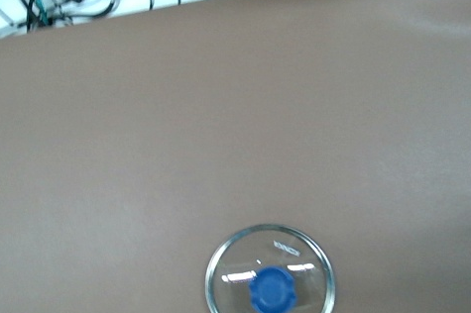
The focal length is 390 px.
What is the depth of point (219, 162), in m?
0.549
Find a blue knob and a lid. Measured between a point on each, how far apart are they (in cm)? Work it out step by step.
Blue knob: pixel (273, 294), depth ≈ 47.3 cm
Lid: pixel (271, 274), depth ≈ 47.7 cm
Gap in the image plane ≈ 2.4 cm
Depth gap = 47.7 − 47.3 = 0.4 cm
Straight-line distance = √(gap in the image plane² + depth gap²) = √(2.4² + 0.4²) = 2.4 cm
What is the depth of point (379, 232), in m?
0.526
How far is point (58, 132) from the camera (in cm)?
56.9
